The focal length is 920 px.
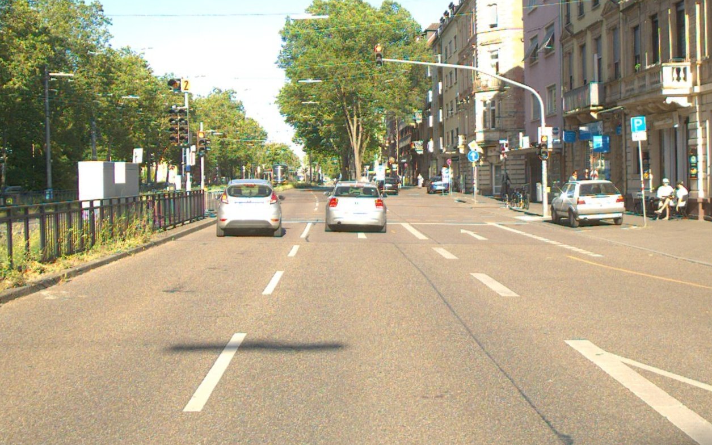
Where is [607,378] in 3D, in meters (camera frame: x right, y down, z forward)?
(1.99, 1.17, 7.26)

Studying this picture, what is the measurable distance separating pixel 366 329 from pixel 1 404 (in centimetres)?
396

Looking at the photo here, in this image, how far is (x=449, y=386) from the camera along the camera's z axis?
22.6 ft

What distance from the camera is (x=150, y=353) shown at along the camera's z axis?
823cm

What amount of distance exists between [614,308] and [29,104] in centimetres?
6611

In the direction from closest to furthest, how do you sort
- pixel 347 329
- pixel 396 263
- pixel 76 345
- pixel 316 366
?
pixel 316 366
pixel 76 345
pixel 347 329
pixel 396 263

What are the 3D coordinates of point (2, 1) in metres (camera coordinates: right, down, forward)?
(-25.01, -14.90, 64.63)

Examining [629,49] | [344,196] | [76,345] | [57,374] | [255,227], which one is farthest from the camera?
[629,49]

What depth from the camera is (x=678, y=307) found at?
11.3 m

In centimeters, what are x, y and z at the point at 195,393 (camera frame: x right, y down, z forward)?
(-118, 119, 682)

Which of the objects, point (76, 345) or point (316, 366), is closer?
point (316, 366)

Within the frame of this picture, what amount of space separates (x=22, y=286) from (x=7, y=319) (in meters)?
1.91

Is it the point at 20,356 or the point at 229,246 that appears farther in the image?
the point at 229,246

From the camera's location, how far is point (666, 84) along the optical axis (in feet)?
96.8

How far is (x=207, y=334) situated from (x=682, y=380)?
14.5ft

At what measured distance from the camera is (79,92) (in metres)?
79.9

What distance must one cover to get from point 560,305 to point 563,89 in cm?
3656

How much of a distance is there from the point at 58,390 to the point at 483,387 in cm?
310

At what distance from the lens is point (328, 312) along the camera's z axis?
35.0 feet

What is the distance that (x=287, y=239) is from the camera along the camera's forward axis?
2250 centimetres

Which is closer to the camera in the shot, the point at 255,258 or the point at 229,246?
the point at 255,258

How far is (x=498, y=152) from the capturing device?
7074 cm

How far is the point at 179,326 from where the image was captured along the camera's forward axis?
964 centimetres
